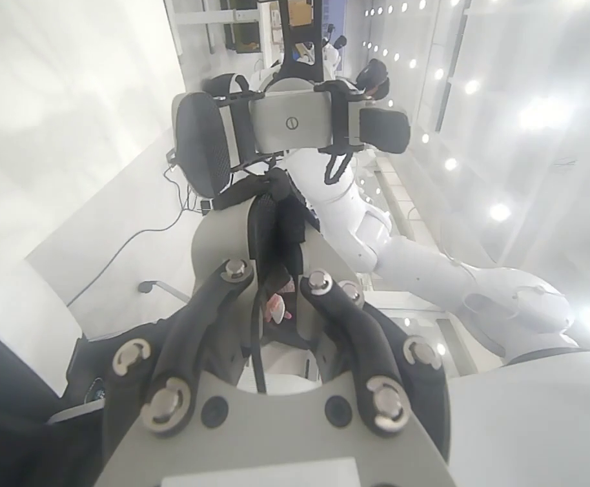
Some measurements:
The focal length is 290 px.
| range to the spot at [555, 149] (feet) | 13.0 |
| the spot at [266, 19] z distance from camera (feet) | 4.8 |
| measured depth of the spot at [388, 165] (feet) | 22.2 |
